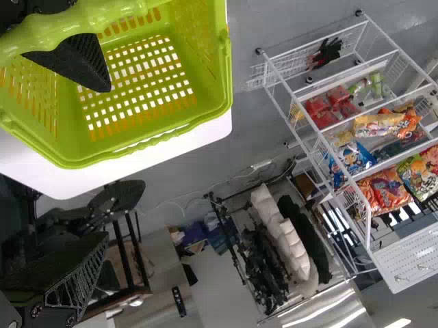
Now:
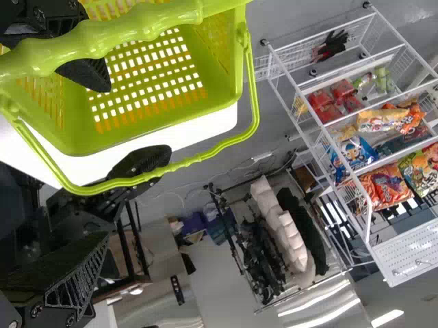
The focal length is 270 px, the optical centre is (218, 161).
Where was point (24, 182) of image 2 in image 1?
[22, 193]
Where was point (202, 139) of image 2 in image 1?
[197, 146]
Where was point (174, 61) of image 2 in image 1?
[165, 70]
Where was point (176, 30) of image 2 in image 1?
[166, 39]
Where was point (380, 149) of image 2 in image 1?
[378, 155]
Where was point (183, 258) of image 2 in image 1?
[185, 269]
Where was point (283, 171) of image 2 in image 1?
[283, 179]
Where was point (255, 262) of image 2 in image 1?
[257, 271]
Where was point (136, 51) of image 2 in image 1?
[128, 61]
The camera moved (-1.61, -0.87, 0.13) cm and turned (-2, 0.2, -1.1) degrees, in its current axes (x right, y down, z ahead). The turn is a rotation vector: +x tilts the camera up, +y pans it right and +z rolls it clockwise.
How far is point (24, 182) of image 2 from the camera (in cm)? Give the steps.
Match in image 1: (22, 193)
Lens distortion: small
Without the rotation = (22, 193) rotated by (2, -0.2, 1.1) degrees = (21, 180)
Disparity in x = 21 - 24 = -3 px, too small to triangulate
Estimated depth ~ 111.5 cm
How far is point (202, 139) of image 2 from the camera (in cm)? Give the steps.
Match in image 1: (197, 146)
Lens distortion: small
Without the rotation = (197, 146) rotated by (2, -0.2, 1.1) degrees = (196, 136)
Disparity in x = 196 - 202 = -6 px, too small to triangulate
Estimated depth ~ 90.8 cm
